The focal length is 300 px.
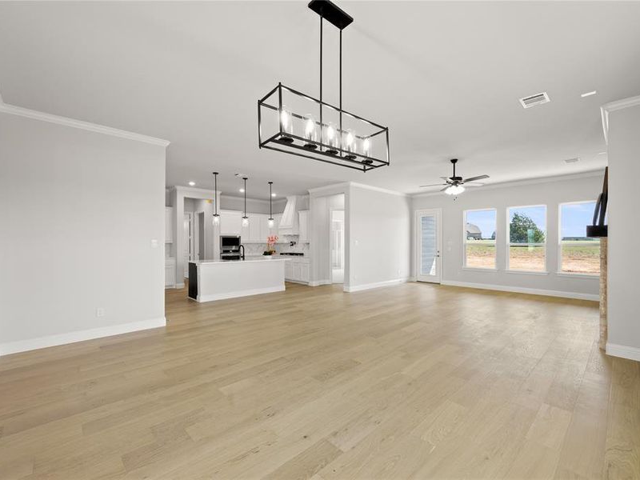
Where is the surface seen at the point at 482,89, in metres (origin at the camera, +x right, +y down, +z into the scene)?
(1.65, -1.53, 3.11)

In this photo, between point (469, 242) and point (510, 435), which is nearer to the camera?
point (510, 435)

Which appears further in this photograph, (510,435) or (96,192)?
(96,192)

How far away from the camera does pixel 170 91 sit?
3032mm

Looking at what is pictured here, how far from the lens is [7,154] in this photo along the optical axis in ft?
10.8

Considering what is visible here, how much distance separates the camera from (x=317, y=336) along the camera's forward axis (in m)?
4.12

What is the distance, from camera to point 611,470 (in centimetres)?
180

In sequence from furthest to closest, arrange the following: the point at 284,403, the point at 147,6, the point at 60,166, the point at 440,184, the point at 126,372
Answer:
the point at 440,184, the point at 60,166, the point at 126,372, the point at 284,403, the point at 147,6

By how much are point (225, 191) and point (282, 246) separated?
282cm

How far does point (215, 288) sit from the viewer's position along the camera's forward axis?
6542 mm

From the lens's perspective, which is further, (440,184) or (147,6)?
(440,184)

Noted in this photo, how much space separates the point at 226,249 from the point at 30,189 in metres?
5.86

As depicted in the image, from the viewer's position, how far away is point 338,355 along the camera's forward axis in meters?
3.44

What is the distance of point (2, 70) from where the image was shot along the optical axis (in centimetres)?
257

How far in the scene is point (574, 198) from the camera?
23.6ft

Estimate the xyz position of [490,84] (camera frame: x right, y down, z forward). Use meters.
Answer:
(1.68, -1.53, 3.02)

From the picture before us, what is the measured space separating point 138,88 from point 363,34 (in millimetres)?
2278

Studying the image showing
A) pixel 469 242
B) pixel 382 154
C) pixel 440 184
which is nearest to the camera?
pixel 382 154

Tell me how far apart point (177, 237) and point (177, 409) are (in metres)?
6.55

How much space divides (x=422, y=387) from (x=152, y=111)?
415 centimetres

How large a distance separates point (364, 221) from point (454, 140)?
3.76 m

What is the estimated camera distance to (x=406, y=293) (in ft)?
25.0

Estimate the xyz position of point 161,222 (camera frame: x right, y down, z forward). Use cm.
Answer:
(-243, -26, 442)
